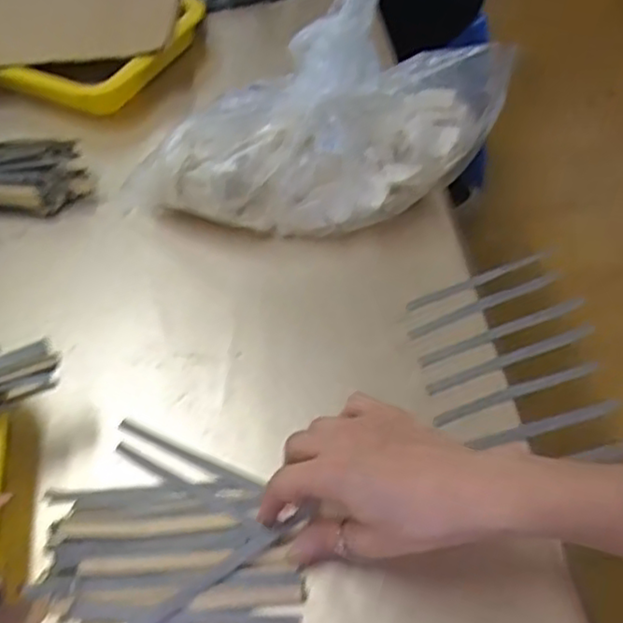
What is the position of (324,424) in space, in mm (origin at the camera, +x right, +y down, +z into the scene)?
(8, 69, 420)

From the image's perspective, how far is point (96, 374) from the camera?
520mm

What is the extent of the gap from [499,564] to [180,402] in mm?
240

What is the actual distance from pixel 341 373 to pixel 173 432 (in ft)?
0.410

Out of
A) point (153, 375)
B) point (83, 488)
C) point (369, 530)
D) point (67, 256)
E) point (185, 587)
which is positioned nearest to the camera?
point (369, 530)

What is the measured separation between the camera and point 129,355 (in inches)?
20.85

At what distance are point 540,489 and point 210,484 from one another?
21.2 centimetres

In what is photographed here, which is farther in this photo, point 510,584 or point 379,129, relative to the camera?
point 379,129

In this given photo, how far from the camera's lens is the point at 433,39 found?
1.825 meters

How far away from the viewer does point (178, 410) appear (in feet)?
1.623

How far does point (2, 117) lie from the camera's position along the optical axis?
737mm

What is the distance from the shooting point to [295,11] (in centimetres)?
81.3

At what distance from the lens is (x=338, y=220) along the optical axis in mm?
568

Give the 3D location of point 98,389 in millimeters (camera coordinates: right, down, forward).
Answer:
(-157, 58, 510)

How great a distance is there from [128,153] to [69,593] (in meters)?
0.420

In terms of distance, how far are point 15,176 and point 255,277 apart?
24.3cm

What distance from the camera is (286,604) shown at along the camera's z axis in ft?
1.336

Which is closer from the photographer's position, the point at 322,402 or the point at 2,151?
the point at 322,402

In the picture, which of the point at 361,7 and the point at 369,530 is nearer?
the point at 369,530

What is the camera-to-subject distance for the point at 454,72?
20.88 inches

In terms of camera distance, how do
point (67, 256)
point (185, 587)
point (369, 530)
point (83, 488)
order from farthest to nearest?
point (67, 256)
point (83, 488)
point (185, 587)
point (369, 530)

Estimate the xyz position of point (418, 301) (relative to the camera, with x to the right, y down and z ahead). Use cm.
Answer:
(8.4, -0.8, 54.0)

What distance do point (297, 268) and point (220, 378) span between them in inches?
4.53
